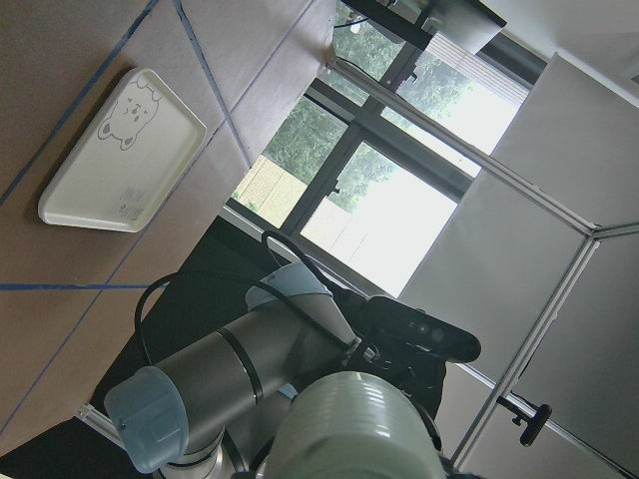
the point at (8, 210) vs the point at (272, 332) nearer: The point at (272, 332)
farther of the point at (247, 99) and the point at (139, 166): The point at (247, 99)
distance from camera to the point at (265, 27): 815 mm
est. distance the point at (139, 166) to the point at (406, 422): 655 mm
camera-to-point at (370, 89) distance: 1296 mm
